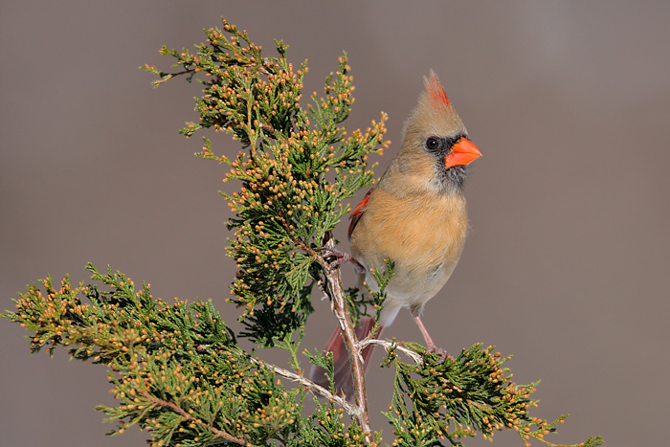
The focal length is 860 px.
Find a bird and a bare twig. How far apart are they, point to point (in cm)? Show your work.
Bird: pixel (410, 222), depth ≈ 48.0 cm
Bare twig: pixel (348, 341), depth ≈ 40.9 cm
Offset across the image ≈ 6.6 cm
Depth offset = 48.0 - 40.9 = 7.1 cm
Straight-line distance = sqrt(offset across the image^2 + depth offset^2) = sqrt(6.6^2 + 7.1^2) = 9.7 cm
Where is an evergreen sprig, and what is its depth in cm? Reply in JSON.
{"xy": [279, 169], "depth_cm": 39.8}
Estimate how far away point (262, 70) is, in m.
0.438
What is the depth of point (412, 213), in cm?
48.1
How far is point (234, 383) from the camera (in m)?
0.392
